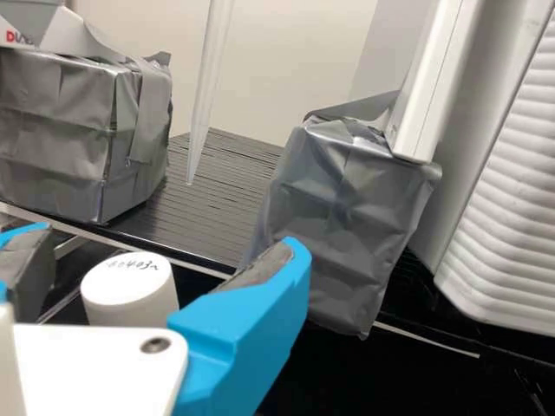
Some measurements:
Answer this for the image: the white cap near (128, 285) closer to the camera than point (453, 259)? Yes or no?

yes

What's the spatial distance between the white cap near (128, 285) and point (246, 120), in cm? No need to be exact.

about 64 cm

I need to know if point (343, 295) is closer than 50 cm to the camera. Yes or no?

yes

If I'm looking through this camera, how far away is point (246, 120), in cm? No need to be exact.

about 76 cm

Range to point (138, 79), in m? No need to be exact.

about 0.28 m

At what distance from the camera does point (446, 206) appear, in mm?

about 239 mm

